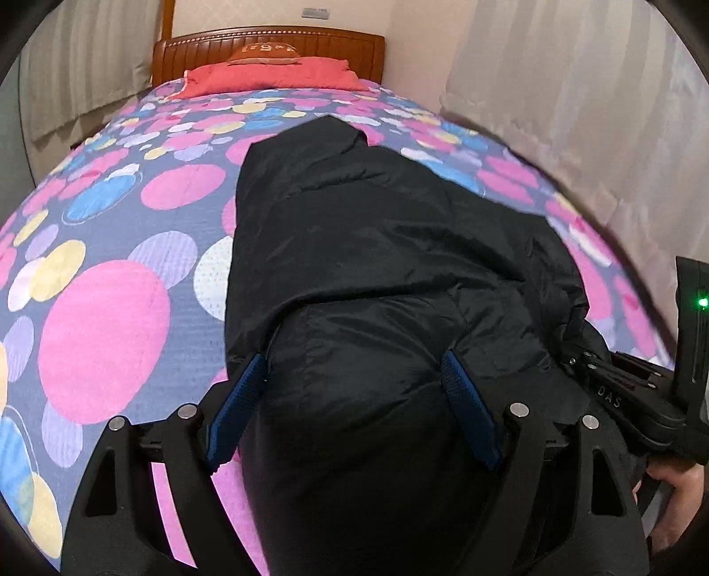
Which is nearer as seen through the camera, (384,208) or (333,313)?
(333,313)

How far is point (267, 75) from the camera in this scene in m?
0.93

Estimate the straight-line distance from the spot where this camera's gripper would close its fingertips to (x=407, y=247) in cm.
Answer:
6.1

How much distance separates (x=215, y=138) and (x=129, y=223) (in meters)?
0.30

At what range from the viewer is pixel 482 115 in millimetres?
717

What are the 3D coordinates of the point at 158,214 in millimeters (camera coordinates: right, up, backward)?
(-242, 89, -267)

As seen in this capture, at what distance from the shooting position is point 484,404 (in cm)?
7.4

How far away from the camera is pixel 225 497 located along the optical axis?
0.367ft

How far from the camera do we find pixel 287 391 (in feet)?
0.33

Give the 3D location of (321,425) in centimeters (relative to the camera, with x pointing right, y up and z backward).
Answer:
(-1.2, -5.2, -9.1)

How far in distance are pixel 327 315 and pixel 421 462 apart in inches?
2.79

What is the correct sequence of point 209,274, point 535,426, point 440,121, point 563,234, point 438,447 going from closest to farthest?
1. point 535,426
2. point 438,447
3. point 209,274
4. point 563,234
5. point 440,121

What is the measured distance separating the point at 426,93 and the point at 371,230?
4.247 ft

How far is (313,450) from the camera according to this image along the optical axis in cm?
8.8

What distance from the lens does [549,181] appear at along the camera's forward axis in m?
0.57

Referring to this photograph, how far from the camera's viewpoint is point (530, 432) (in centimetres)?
5.7

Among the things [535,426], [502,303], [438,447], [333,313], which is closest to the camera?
[535,426]

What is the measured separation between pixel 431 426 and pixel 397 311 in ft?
0.17

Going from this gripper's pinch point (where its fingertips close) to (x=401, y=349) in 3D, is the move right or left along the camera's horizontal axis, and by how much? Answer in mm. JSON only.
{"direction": "right", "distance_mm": 20}

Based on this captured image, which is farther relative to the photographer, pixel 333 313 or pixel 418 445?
pixel 333 313

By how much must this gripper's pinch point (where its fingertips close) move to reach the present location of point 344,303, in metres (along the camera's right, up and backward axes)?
(-0.004, 0.027, 0.013)

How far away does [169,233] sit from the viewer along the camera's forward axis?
0.25m

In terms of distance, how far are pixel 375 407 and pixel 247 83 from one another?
4.389ft

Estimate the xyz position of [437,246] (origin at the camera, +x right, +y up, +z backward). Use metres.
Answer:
(0.046, 0.022, -0.143)

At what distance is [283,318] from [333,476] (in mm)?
71

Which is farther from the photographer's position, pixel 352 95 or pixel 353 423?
pixel 352 95

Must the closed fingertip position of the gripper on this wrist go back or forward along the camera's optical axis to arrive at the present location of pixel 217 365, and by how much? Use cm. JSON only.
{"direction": "forward", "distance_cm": 4.3}
